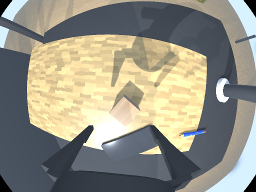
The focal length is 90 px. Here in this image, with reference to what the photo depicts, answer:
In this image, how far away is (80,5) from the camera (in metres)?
0.778

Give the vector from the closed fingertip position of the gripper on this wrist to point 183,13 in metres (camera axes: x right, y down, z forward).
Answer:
(0.209, -0.345, 0.054)

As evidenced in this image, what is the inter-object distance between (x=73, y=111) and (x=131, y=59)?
0.711ft

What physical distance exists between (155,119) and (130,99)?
0.087 m

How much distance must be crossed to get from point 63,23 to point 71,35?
87 millimetres

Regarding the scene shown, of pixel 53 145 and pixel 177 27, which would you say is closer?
pixel 177 27

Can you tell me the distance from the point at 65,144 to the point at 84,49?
0.326 metres

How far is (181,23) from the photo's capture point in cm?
20.4

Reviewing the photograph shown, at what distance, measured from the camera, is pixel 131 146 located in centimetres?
23.8

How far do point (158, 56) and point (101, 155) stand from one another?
0.340 m

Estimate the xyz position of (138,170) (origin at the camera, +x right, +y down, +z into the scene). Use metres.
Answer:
(0.037, 0.270, 0.261)

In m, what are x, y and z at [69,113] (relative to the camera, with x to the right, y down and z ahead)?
(-0.174, 0.051, 0.238)

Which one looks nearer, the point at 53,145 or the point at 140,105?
the point at 140,105

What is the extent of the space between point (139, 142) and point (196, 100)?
0.689 ft

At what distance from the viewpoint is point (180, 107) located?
0.766 ft

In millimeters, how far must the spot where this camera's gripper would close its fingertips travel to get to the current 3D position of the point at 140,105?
103

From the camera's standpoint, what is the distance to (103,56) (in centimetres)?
22.0

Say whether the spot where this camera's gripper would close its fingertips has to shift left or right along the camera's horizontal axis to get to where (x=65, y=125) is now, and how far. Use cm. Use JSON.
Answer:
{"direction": "left", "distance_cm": 19.0}

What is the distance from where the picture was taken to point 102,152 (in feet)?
0.826

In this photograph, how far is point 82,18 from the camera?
0.672 feet

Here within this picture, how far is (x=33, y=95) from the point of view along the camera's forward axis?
0.233m

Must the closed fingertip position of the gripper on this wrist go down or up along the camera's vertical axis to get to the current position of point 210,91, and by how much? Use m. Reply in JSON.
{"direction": "up", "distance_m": 0.066}

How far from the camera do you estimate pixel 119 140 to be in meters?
0.236

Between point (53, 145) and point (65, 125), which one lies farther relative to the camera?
point (53, 145)

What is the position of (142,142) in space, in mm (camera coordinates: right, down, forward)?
(40, 131, 237)
